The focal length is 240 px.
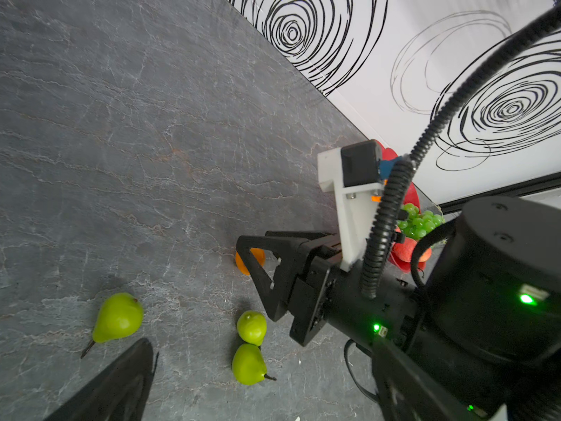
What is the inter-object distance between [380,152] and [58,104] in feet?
0.883

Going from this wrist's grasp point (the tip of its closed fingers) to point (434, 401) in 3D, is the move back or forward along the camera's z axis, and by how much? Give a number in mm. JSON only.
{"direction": "back", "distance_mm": 30}

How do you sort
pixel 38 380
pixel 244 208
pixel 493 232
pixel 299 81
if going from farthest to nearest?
1. pixel 299 81
2. pixel 244 208
3. pixel 38 380
4. pixel 493 232

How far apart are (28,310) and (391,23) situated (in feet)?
1.980

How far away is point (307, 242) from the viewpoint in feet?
0.618

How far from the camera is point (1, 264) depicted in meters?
0.144

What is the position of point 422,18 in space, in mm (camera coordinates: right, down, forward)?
(245, -312, 433)

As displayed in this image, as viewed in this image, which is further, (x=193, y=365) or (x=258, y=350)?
(x=258, y=350)

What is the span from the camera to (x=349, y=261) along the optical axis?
0.596 feet

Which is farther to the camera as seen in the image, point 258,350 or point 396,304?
point 258,350

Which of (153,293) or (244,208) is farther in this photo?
(244,208)

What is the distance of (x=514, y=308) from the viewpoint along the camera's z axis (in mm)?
107

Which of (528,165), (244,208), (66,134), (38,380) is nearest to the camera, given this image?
(38,380)

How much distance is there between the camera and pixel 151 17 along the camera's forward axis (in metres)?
0.274

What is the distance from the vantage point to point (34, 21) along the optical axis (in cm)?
19.2

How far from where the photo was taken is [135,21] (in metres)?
0.258

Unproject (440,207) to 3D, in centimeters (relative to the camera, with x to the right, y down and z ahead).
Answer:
(56.3, -0.8, 87.8)

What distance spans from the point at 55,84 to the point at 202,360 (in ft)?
0.868

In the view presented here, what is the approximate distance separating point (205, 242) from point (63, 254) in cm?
11.6

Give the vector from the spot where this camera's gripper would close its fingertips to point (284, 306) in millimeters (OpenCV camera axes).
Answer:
(10, 22, 100)

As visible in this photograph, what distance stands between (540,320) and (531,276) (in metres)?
0.021

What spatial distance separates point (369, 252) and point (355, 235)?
0.193 feet

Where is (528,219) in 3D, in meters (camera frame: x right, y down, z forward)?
(0.118, 0.004, 0.121)

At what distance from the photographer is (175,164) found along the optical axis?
0.809 feet

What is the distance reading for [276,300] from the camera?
192mm

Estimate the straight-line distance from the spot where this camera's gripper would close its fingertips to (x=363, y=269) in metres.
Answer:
0.074

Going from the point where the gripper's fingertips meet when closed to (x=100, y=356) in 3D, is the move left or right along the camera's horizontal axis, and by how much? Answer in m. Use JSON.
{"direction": "left", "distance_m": 0.128}
